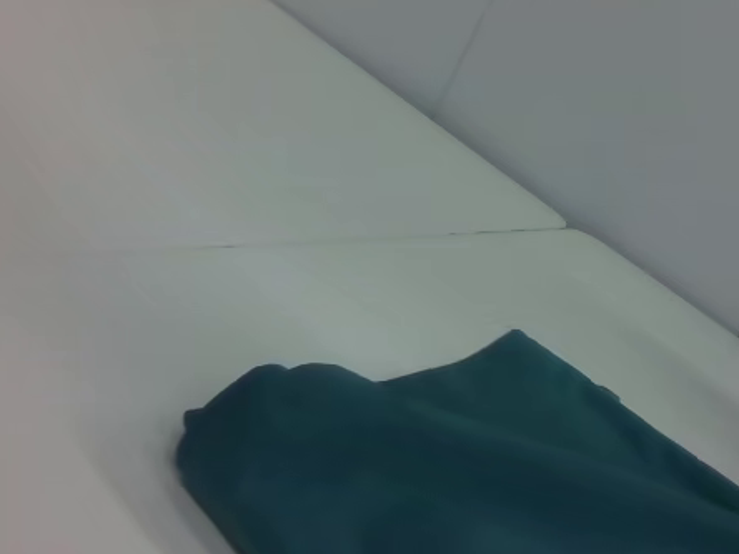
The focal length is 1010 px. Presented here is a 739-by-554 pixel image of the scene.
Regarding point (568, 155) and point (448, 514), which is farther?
point (568, 155)

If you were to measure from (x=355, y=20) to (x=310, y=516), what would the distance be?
0.778 metres

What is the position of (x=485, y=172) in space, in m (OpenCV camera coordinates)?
(0.109, -0.099, 0.959)

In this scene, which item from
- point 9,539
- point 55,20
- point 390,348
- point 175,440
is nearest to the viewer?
point 9,539

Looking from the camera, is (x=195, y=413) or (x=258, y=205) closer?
(x=195, y=413)

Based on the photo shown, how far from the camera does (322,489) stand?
1.370 ft

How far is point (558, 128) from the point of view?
37.48 inches

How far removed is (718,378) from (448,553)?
409 mm

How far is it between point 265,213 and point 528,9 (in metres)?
0.434

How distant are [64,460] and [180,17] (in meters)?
0.651

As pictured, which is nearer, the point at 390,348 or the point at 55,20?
the point at 390,348

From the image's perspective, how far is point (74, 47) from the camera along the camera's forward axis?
744 mm

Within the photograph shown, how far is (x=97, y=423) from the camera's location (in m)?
0.393

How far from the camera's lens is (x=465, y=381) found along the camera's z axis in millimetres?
559

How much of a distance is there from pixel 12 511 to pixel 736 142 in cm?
69.2

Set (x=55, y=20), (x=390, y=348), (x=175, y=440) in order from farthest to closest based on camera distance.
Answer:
(x=55, y=20) > (x=390, y=348) > (x=175, y=440)

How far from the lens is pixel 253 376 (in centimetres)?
46.9

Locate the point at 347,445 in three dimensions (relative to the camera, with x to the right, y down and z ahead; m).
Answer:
(-0.010, 0.076, 0.454)

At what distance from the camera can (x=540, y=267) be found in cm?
79.4

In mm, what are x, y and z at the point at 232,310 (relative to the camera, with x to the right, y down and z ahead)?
(-70, 17, 516)

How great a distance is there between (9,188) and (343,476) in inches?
9.21

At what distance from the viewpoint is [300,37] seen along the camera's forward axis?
3.549 ft

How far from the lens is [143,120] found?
26.90 inches
